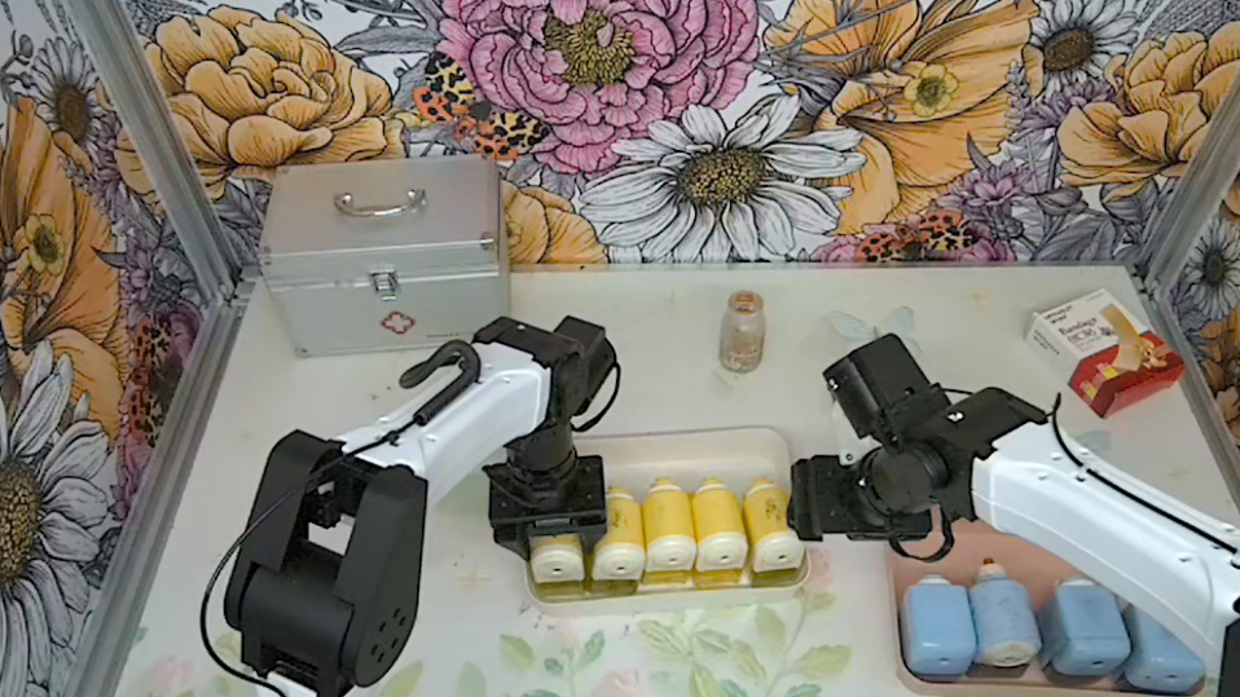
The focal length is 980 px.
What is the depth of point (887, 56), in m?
1.053
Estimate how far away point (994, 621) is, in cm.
85.5
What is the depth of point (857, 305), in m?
1.216
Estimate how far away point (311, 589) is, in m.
0.551
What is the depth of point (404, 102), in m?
1.094
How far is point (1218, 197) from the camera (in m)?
1.152
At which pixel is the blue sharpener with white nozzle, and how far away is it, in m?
(1005, 625), 0.846 m
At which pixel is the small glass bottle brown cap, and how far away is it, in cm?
(742, 347), 111.8 cm
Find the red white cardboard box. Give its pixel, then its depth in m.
(1116, 365), 1.093 m
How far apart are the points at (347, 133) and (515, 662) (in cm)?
62.2
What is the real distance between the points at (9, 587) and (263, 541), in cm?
47.5
